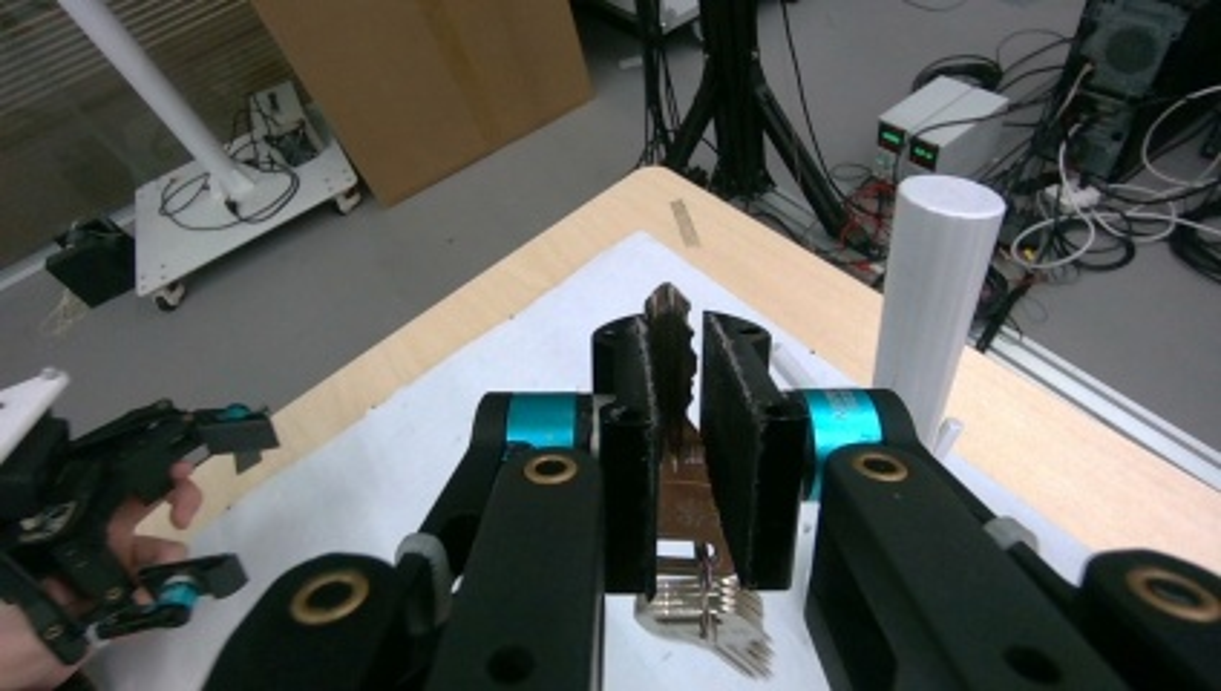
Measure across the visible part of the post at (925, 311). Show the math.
True size ≈ 1.9 cm
Opposite edges: (885, 303), (972, 321)
Size in pixels = √((972 − 885)² + (321 − 303)²) = 89 px
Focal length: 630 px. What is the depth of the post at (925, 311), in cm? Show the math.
Distance = focal length × true size ÷ size in pixels = 630 × 1.9 ÷ 89 = 13.4 cm
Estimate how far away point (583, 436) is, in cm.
8.3
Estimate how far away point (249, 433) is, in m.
0.372
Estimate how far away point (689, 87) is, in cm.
194.3
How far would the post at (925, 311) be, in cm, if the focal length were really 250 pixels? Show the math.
Distance = focal length × true size ÷ size in pixels = 250 × 1.9 ÷ 89 = 5.3 cm
